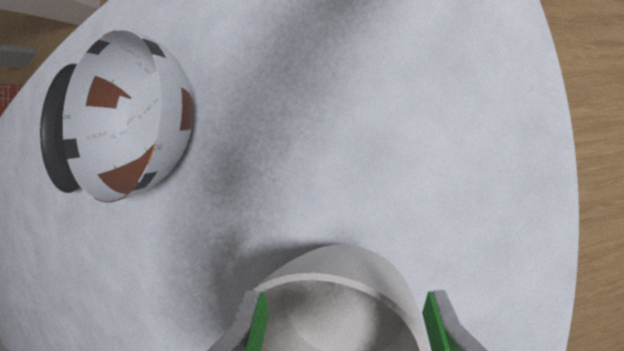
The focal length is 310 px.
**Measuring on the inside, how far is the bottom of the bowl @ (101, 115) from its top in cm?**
7.4

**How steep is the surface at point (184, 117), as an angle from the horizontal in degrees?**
76

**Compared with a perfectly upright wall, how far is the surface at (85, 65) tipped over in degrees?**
2

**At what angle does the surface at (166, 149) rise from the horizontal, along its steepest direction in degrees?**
86

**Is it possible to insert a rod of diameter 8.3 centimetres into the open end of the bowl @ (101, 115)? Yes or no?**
Yes.

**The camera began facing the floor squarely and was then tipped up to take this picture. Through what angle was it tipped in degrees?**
17

